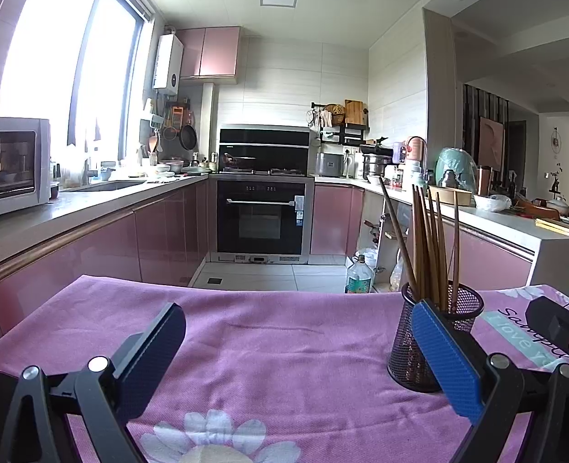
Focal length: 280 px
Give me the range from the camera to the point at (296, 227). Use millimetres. That's 2495 mm.
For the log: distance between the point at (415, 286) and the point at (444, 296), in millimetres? Close to 38 mm.
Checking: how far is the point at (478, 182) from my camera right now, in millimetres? I'd say 1167 mm.
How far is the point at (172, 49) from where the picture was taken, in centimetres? 200.5 cm from the camera.
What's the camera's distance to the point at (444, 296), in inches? I'd estimate 11.0 in.
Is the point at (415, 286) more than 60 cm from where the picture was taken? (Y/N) N
